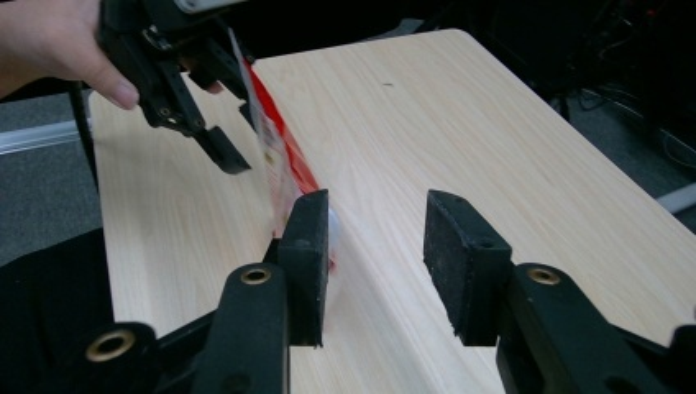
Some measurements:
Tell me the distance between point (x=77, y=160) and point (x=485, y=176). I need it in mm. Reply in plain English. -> That's roughly 1215 millimeters.
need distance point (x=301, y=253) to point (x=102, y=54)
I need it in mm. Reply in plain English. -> Estimated: 228 millimeters.
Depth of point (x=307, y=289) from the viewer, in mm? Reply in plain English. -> It's roughly 74 millimeters from the lens.
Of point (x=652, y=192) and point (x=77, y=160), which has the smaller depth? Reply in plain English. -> Point (x=77, y=160), it seems.
